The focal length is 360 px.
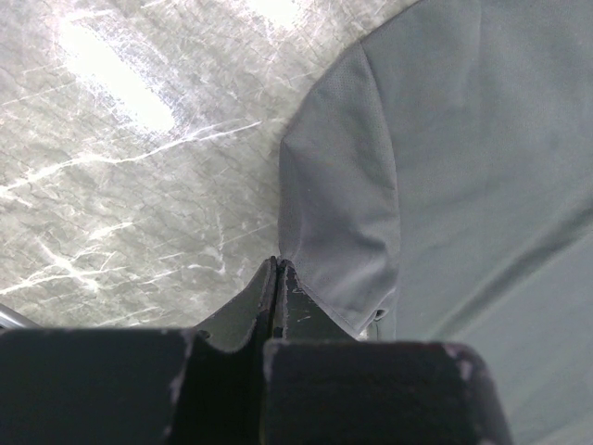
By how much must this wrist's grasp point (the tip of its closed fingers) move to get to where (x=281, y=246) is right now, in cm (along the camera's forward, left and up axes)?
(9.5, 0.3, 0.3)

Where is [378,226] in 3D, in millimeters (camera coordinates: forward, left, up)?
(245, -56, -1)

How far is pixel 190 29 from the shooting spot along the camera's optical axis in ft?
0.586

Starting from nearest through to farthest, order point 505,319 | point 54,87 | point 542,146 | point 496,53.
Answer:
1. point 54,87
2. point 496,53
3. point 542,146
4. point 505,319

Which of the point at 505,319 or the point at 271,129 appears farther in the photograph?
the point at 505,319

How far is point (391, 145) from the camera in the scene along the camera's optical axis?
0.727 ft

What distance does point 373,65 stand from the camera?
200 mm

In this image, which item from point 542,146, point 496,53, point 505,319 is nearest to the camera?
point 496,53

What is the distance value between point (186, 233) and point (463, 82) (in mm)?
191

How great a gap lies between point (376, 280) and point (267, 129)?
5.21 inches

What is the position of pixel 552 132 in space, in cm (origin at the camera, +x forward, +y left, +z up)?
(23.8, -17.1, 6.2)

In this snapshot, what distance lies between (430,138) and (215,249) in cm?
15.4

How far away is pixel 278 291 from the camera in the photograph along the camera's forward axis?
112 mm

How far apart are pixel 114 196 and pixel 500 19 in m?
0.241

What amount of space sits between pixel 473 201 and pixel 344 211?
9.5 cm

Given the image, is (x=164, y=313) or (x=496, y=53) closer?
(x=496, y=53)

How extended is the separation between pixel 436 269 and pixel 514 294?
86 mm

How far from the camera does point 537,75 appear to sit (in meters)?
0.218

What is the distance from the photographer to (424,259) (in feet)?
0.884

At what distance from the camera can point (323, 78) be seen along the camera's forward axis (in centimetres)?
19.9

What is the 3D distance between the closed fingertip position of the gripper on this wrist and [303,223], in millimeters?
89

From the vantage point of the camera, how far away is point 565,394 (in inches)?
15.31

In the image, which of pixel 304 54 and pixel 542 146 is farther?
pixel 542 146

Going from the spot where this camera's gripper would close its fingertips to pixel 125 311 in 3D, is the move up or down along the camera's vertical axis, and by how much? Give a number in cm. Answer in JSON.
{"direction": "down", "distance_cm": 4.2}

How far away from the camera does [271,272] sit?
12.7 cm

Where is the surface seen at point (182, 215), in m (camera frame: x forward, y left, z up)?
(0.223, 0.069, 0.006)

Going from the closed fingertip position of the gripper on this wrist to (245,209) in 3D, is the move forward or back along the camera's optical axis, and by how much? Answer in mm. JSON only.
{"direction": "forward", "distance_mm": 79}
